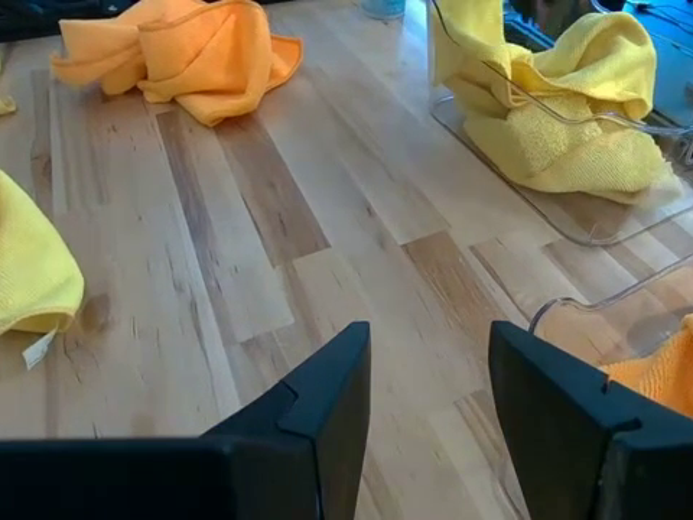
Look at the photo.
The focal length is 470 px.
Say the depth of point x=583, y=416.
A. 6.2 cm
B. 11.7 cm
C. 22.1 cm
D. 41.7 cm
A
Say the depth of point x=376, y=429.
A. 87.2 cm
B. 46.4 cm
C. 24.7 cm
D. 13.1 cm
C
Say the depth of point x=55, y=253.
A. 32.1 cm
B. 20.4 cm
A
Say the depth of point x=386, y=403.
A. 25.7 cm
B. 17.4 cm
A
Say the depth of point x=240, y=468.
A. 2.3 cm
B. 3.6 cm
B
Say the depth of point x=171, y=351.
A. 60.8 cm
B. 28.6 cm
B
